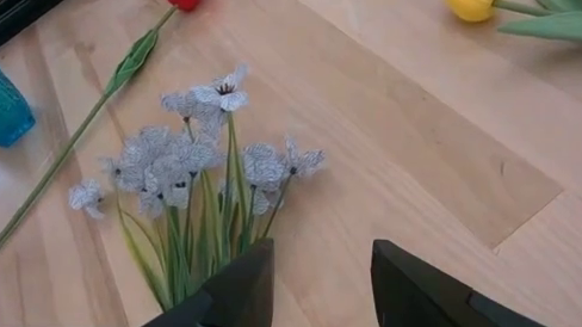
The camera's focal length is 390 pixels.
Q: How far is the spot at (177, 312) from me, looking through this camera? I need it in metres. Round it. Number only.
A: 0.06
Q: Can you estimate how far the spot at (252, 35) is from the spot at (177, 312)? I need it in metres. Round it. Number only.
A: 0.30
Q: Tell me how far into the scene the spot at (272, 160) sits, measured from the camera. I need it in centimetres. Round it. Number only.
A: 22
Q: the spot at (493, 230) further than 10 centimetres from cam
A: Yes
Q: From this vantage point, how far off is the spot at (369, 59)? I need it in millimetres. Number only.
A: 277
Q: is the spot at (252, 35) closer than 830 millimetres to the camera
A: Yes
